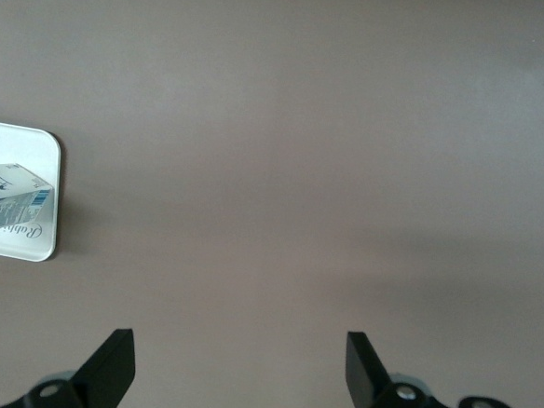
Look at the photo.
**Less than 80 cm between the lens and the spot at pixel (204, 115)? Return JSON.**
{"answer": true}

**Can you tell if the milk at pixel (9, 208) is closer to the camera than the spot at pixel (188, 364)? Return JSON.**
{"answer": true}

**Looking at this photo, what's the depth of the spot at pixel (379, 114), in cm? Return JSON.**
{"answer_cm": 54.0}

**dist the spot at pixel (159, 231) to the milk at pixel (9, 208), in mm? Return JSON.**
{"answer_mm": 212}

